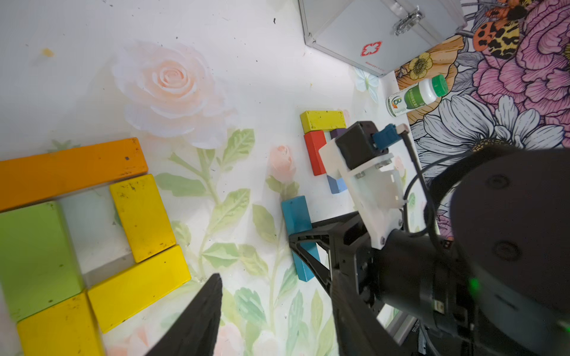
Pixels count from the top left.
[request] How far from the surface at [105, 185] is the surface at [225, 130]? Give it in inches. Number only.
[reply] 4.6
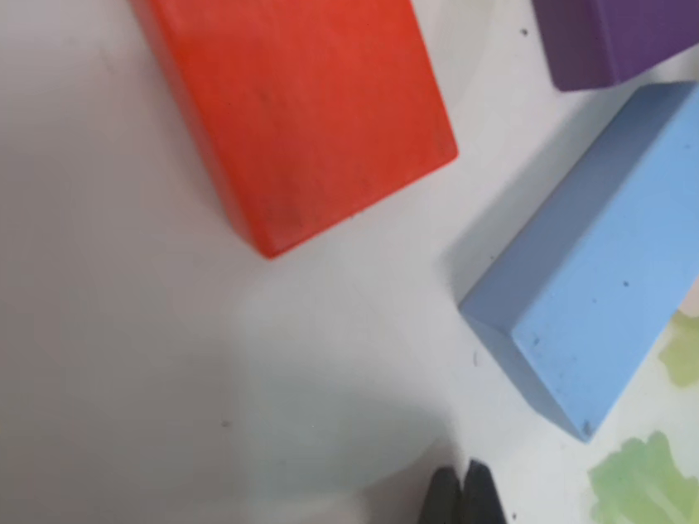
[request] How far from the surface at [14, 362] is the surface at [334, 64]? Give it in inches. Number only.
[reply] 1.9
